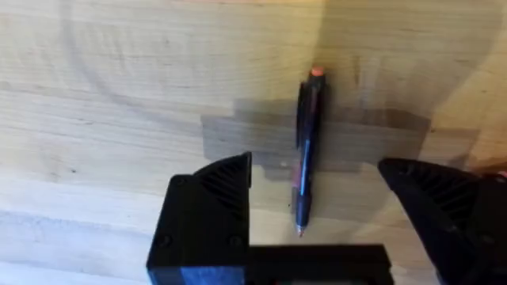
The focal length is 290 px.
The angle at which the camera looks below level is 58 deg.
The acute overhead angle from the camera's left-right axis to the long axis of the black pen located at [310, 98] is 89 deg.
